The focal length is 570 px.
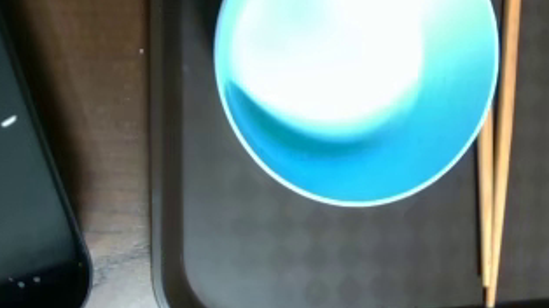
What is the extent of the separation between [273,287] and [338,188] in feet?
0.218

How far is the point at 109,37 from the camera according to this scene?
9.71 inches

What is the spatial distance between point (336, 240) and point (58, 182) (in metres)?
0.133

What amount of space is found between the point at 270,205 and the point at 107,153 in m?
0.079

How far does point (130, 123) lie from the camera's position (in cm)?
25.3

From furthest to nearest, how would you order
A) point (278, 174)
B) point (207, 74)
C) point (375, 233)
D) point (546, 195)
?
point (546, 195) → point (375, 233) → point (207, 74) → point (278, 174)

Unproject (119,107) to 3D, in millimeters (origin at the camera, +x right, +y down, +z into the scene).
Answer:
(-69, -21, 251)

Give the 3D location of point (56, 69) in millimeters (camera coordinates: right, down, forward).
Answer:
(-95, -37, 242)

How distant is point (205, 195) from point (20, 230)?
8.2 centimetres

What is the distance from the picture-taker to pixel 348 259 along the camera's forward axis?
0.284m

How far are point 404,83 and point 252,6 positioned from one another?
0.273ft

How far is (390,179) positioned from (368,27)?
0.243 ft

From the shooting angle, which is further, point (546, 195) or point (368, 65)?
point (546, 195)

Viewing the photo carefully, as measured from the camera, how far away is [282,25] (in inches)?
10.18

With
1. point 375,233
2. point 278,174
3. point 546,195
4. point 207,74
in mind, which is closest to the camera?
point 278,174

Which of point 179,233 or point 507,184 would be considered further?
point 507,184

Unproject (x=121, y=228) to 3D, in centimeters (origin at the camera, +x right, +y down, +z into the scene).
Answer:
(-7.0, 3.4, 25.7)

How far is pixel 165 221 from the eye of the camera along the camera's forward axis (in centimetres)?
25.5

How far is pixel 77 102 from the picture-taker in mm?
246

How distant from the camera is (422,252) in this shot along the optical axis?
0.966 ft

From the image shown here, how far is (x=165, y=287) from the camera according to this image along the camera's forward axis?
0.253 metres

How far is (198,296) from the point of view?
267 millimetres

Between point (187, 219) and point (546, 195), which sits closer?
point (187, 219)
